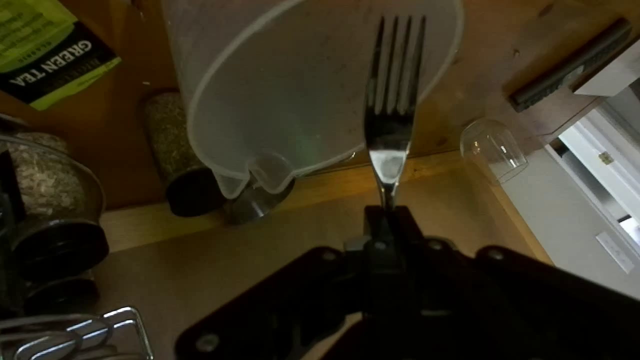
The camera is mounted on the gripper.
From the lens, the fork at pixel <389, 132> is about 15.5 cm away.
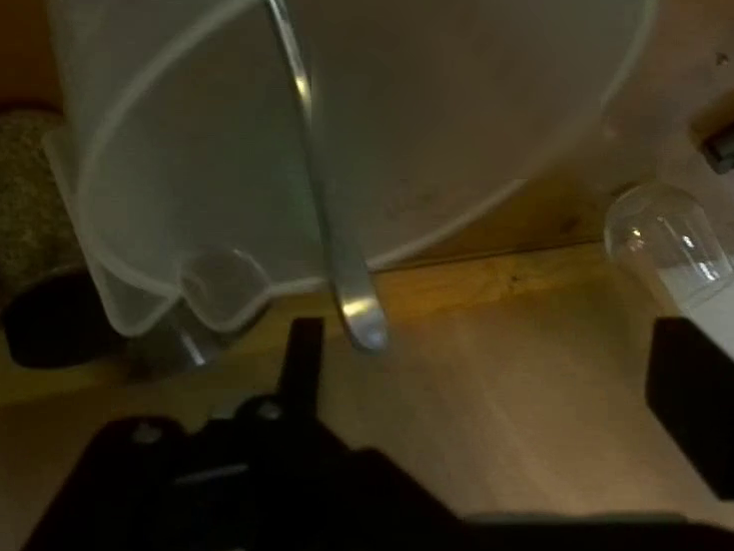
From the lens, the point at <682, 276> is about 65.4 cm away.
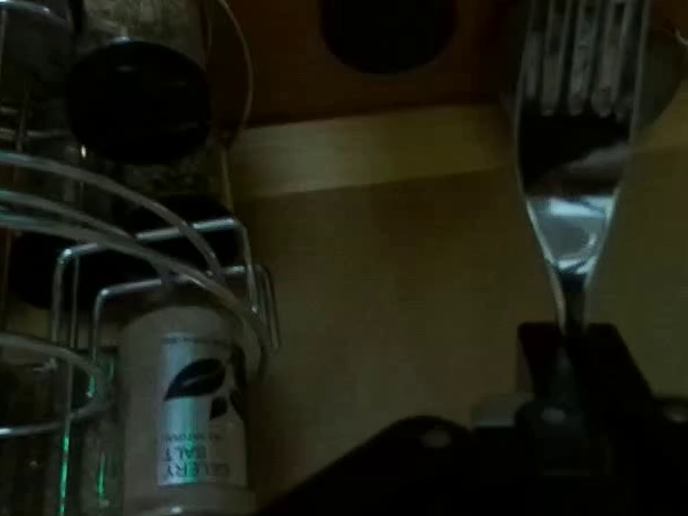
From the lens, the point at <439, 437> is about 11.7 cm away.
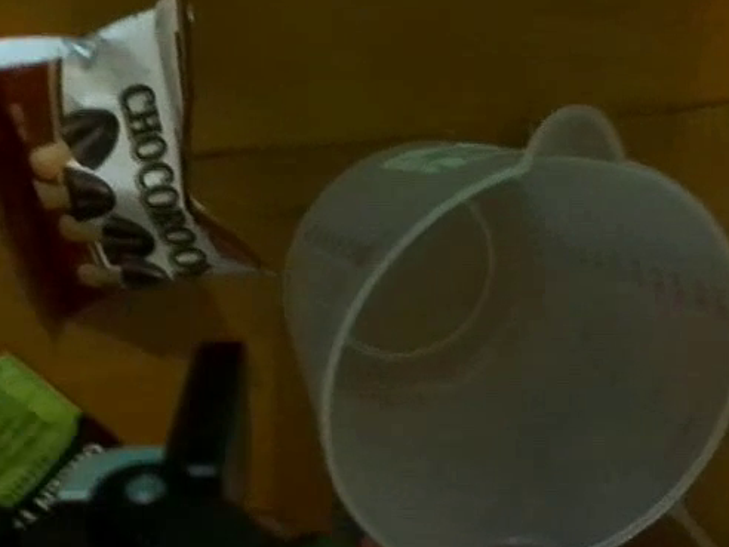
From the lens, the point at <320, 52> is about 39.6 cm away.
